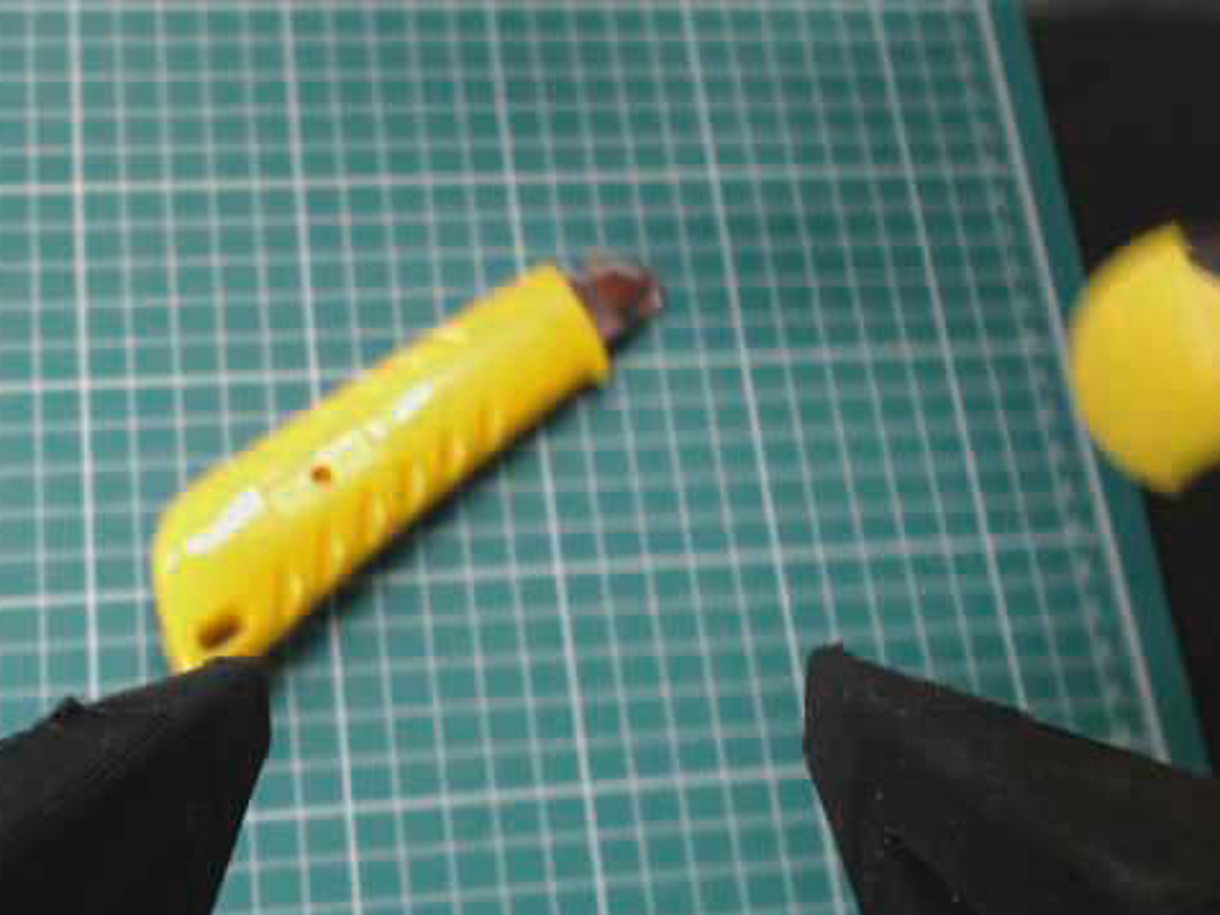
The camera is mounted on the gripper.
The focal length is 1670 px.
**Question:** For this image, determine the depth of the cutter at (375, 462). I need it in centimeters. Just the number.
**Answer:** 33.6

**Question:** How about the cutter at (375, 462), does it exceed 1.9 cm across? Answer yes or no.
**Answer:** Yes

